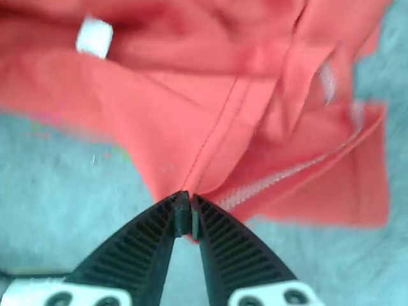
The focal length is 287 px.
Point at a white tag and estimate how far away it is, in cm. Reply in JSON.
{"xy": [95, 35], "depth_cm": 15.4}
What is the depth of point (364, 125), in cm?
17.6
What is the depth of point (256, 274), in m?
0.084
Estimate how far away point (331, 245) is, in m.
0.227
